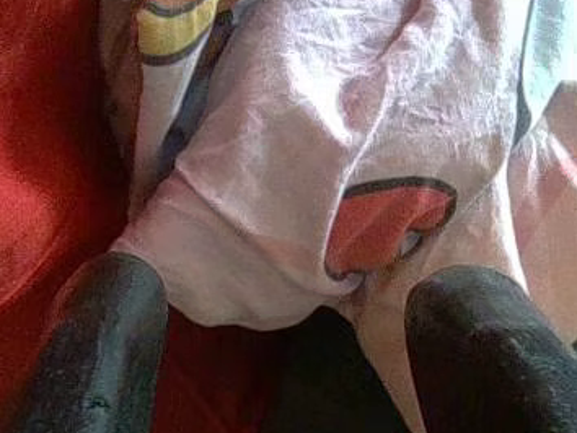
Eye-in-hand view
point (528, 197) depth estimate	27.8 cm
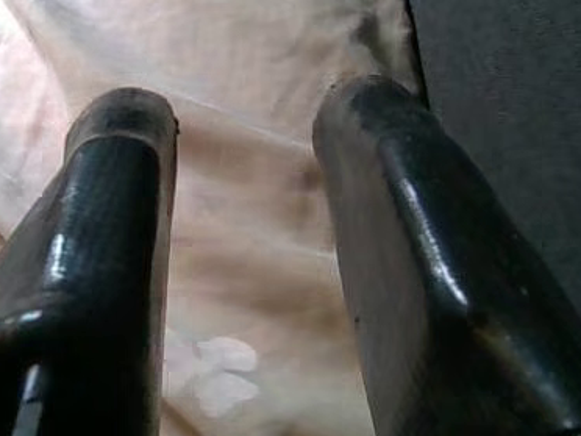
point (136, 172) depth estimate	6.9 cm
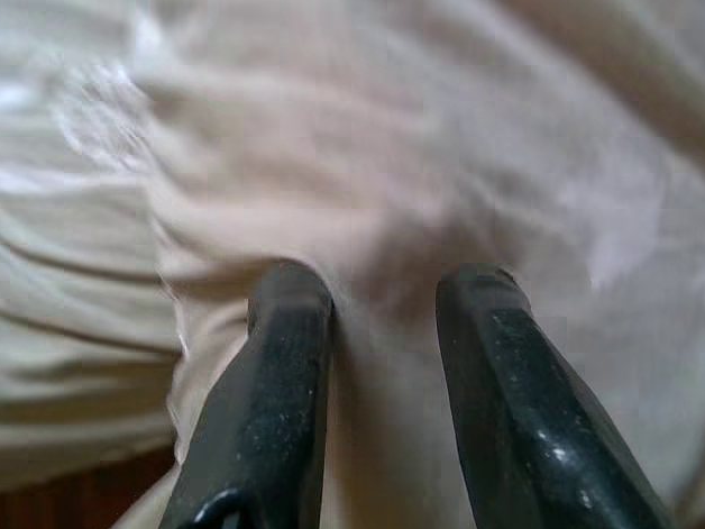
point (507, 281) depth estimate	8.9 cm
